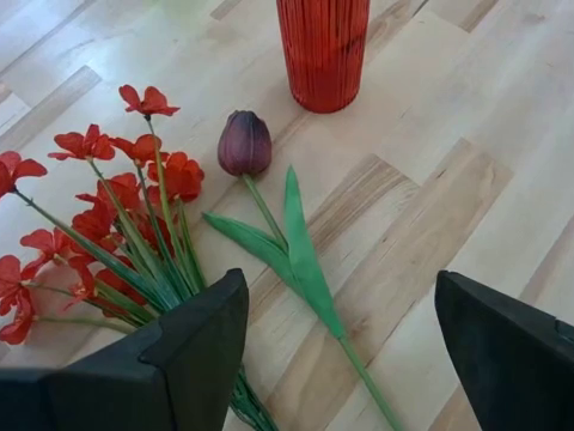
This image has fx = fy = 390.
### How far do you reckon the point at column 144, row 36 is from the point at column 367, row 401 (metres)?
0.313

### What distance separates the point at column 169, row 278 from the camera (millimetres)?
224

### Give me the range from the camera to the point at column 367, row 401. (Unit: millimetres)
217

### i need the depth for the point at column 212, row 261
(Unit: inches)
9.9

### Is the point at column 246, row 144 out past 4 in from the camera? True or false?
True

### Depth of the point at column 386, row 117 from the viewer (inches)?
10.8

